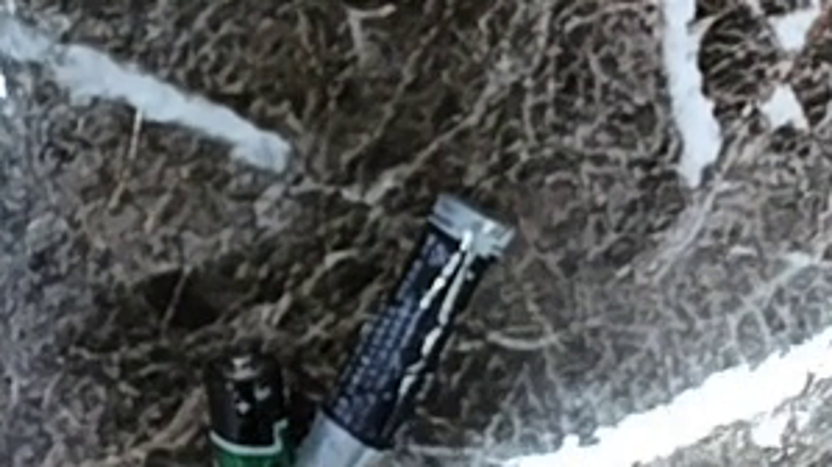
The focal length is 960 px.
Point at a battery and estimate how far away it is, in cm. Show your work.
Location: (393, 362)
Opposite edges: (363, 333), (436, 375)
Size in pixels = √((436 - 363)² + (375 - 333)²) = 84 px
Actual size ≈ 1.0 cm
Depth = focal length · actual size / size in pixels = 960 · 1.0 / 84 = 11.4 cm
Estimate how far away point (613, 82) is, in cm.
11.8
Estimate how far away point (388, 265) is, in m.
0.121
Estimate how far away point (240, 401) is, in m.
0.117
